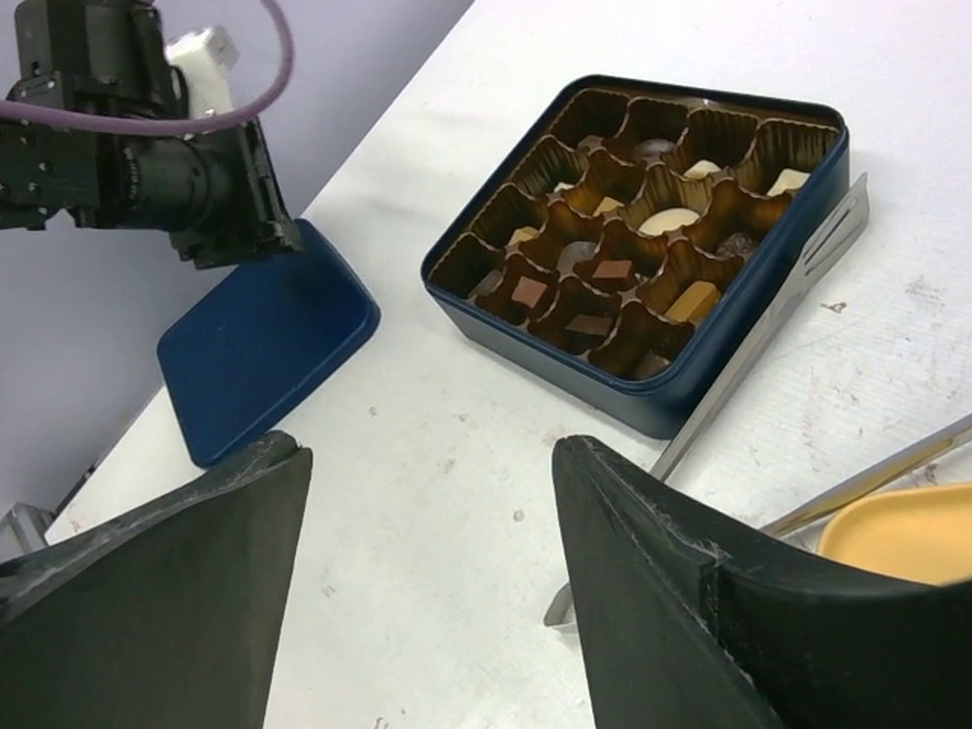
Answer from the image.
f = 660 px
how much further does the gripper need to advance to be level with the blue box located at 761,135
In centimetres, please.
24.4
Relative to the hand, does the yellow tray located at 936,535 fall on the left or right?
right
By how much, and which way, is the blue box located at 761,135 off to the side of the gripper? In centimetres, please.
right by 17.9
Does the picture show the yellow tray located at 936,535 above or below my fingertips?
below
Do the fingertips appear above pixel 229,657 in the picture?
yes
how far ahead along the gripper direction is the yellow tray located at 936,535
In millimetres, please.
36
